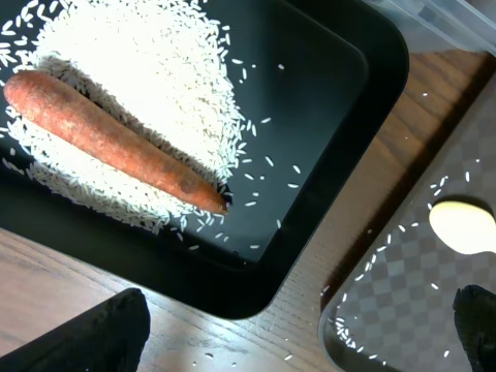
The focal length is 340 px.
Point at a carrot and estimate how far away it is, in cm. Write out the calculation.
Position in the image: (50, 103)
Opposite edges: (106, 163), (127, 128)
Size in pixels = sqrt((127 - 106)**2 + (163 - 128)**2) = 41 px
Physical size ~ 2.2 cm
Depth = focal length * physical size / size in pixels = 340 * 2.2 / 41 = 18.2 cm
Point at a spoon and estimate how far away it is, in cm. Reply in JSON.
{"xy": [463, 223], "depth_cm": 23.6}
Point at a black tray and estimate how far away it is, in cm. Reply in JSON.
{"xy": [328, 98], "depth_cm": 20.5}
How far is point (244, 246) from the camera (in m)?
0.230
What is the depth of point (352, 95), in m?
0.206
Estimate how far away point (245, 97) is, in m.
0.201
